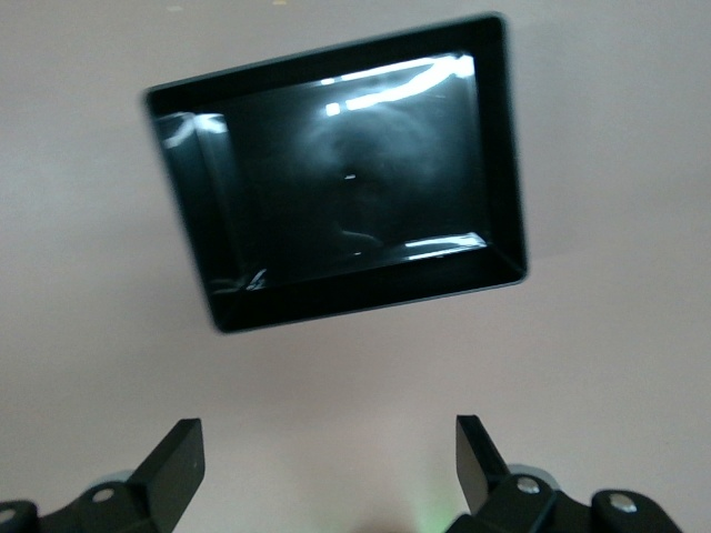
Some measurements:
Tell me the distance between the camera and the empty black box @ x=368, y=294.
A) 82.1 cm
B) 47.0 cm

B

Calculate the distance from the surface at x=438, y=394 to the empty black box @ x=368, y=294.
A) 13.0 cm
B) 20.2 cm

B

How far back from the lens is the surface at x=598, y=405?
A) 40.6 cm
B) 57.8 cm

B

Tell me the distance between the camera and the surface at x=493, y=62.
A) 73.5 cm
B) 40.5 cm

B

the surface at x=80, y=257 vs the surface at x=116, y=478, which is further away
A) the surface at x=80, y=257
B) the surface at x=116, y=478

B

Is it the surface at x=556, y=513 or the surface at x=438, y=394 that's farther from the camera?
A) the surface at x=556, y=513
B) the surface at x=438, y=394

B

How far back from the lens is the surface at x=546, y=317?
A) 25.1 cm
B) 53.9 cm
C) 11.7 cm
D) 115.7 cm

B

How far off is the surface at x=80, y=257 from the surface at x=556, y=513?
A) 22.1 cm
B) 36.0 cm
C) 58.4 cm
D) 94.9 cm

C

